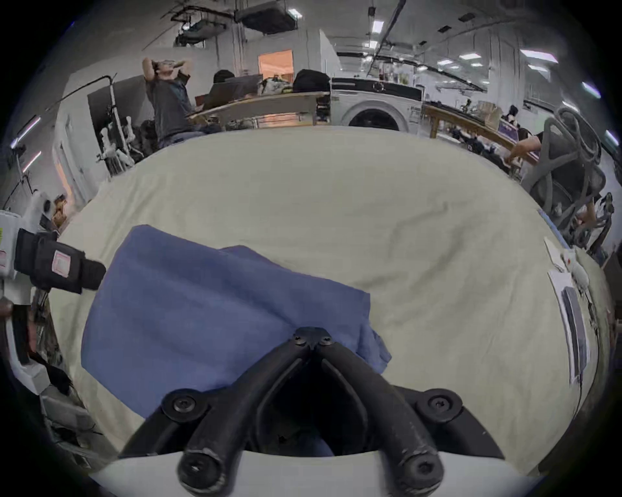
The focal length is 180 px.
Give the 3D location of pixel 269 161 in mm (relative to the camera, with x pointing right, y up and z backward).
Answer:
(-92, 191, -371)

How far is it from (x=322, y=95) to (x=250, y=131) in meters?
0.43

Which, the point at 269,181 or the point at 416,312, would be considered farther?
the point at 269,181

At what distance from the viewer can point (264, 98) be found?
2.637 ft

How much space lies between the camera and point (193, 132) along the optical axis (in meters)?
0.99

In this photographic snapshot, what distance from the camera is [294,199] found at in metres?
0.25

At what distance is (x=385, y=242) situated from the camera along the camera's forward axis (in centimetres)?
18.6

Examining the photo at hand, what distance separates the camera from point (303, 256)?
0.18 meters

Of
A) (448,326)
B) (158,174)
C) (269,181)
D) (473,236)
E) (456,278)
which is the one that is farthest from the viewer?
(158,174)

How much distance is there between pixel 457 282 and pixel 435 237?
64 millimetres

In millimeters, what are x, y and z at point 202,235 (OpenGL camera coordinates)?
(-135, 17, -204)

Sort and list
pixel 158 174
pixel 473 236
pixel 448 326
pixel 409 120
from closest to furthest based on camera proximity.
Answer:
pixel 448 326
pixel 473 236
pixel 158 174
pixel 409 120

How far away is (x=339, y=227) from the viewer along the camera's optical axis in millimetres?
205

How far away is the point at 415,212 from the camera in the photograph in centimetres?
22.5

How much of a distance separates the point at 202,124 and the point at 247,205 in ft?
4.83

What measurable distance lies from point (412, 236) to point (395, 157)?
0.31m

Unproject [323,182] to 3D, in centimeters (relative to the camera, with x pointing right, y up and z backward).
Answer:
(2.0, 10.7, -28.5)

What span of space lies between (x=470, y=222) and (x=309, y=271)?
10.19 inches

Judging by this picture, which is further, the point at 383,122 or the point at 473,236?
the point at 383,122

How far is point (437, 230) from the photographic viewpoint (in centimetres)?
20.0

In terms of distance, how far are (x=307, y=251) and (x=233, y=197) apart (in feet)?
0.54

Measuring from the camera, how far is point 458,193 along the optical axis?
0.906 feet
